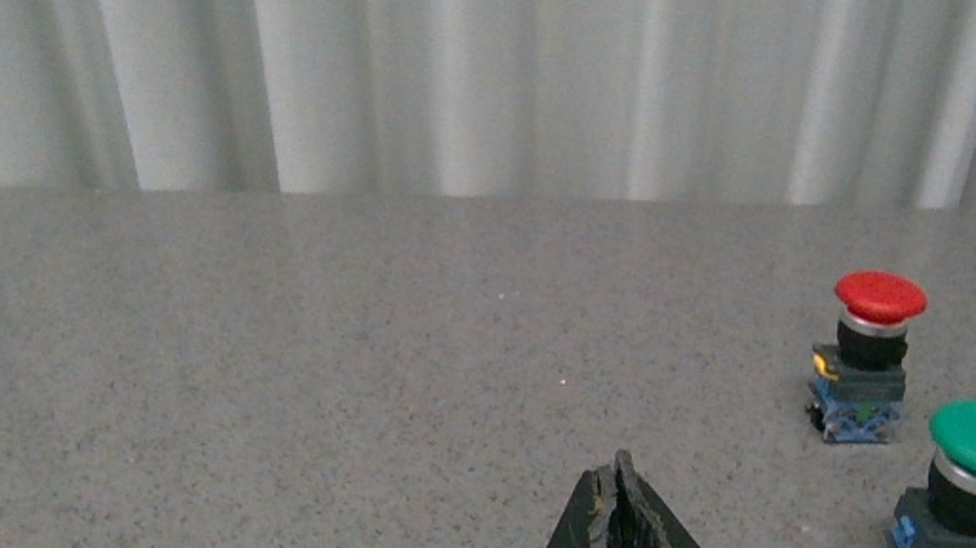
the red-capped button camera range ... 33.3 cm
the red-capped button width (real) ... 3.6 cm
